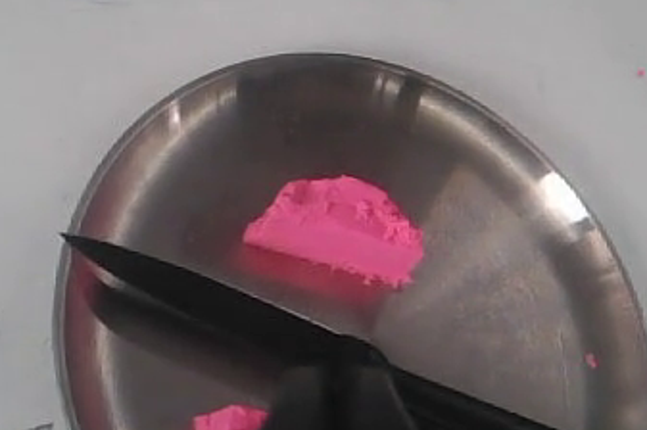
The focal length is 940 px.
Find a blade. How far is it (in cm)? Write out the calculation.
Pixel: (200, 296)
Edges: (64, 239), (332, 354)
Span in the image = √((332 − 64)² + (354 − 239)²) = 292 px
Actual span ≈ 11.3 cm
Depth = focal length × actual span / span in the image = 940 × 11.3 / 292 = 36.4 cm
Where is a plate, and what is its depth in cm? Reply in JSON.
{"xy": [515, 313], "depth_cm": 42.2}
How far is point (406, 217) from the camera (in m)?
0.391
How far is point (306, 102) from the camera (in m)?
0.434
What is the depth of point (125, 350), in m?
0.360
